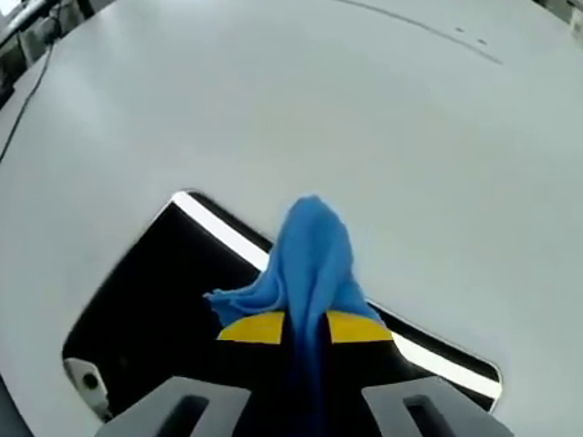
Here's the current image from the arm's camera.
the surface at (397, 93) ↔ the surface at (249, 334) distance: 7.9 inches
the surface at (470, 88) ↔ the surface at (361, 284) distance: 8.2 inches
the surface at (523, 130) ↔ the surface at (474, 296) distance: 6.5 inches
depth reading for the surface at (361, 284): 5.4 inches
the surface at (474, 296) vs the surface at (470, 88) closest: The surface at (474, 296)
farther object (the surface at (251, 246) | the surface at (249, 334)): The surface at (251, 246)
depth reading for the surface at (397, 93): 7.7 inches
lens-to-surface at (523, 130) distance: 7.0 inches
